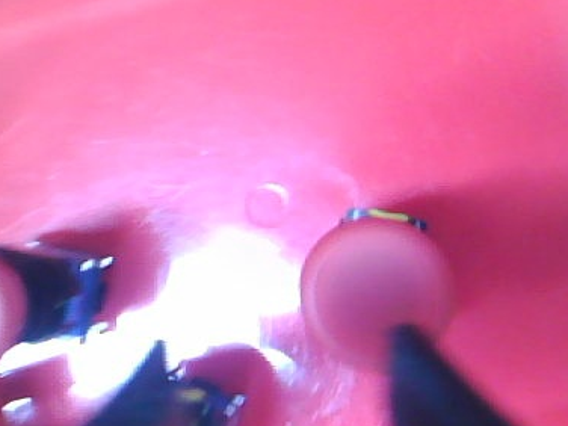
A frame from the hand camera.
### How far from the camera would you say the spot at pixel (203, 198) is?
262 millimeters

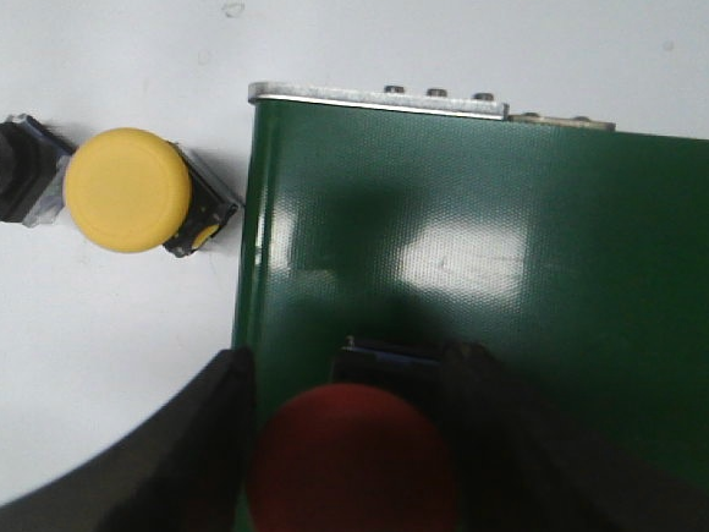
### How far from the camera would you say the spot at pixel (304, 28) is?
252 millimeters

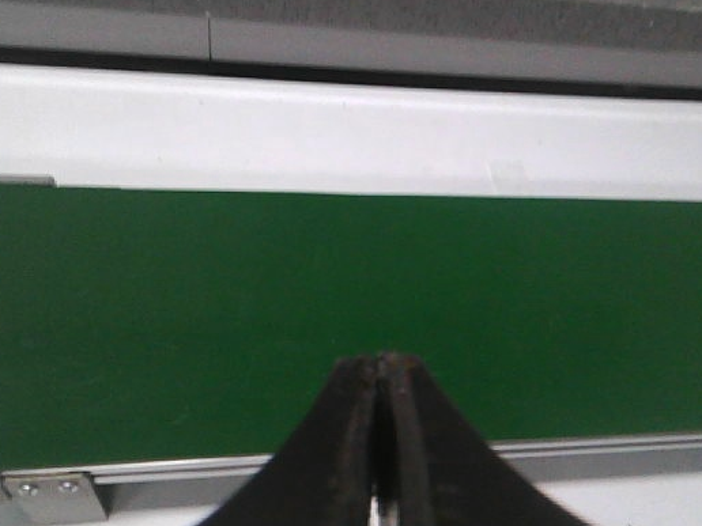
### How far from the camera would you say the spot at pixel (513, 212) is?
395 millimeters

